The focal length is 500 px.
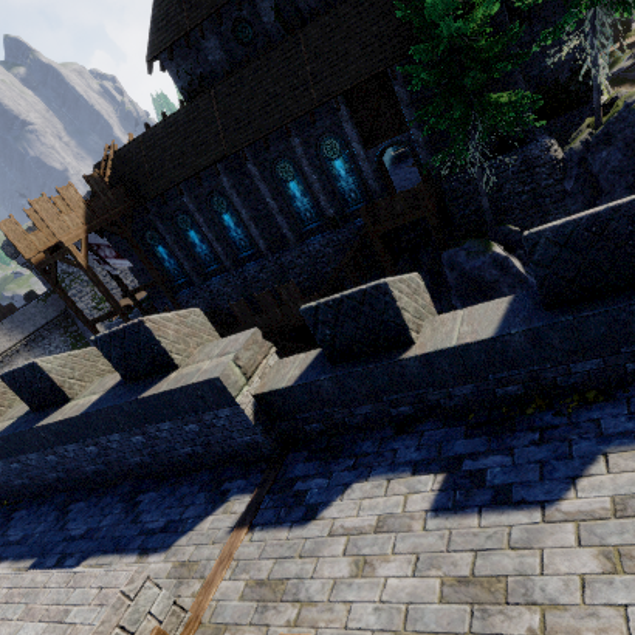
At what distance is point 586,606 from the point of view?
3.57 metres

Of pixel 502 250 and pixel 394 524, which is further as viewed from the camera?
pixel 502 250

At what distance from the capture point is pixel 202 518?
289 inches

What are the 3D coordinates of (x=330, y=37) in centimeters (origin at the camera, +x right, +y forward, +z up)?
(79, 2580, 1299)

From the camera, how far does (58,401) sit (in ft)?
32.9

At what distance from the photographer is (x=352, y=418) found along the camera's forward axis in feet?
23.6

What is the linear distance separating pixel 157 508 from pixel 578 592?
673 centimetres

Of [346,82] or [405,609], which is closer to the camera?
[405,609]

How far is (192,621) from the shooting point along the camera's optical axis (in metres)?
5.50

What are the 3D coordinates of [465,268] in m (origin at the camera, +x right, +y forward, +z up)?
(6.85, 22.79, 2.11)

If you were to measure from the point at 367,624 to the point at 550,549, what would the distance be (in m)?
1.87

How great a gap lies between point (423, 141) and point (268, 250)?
36.6ft

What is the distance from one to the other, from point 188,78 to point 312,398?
29.2 m

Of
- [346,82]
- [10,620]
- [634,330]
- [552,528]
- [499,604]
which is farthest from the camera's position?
[346,82]

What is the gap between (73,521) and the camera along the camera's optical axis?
933cm

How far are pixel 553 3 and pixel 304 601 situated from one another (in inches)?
1082

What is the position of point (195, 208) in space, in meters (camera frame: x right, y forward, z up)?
(-7.11, 31.71, 6.23)

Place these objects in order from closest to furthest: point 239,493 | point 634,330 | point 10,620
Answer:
point 634,330, point 10,620, point 239,493

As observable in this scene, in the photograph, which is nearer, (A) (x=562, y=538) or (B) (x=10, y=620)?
(A) (x=562, y=538)

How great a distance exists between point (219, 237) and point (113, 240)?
8.14m

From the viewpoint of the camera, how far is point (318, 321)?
685cm

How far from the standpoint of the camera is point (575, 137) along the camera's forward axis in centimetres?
2205

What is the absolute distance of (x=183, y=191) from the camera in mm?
31392
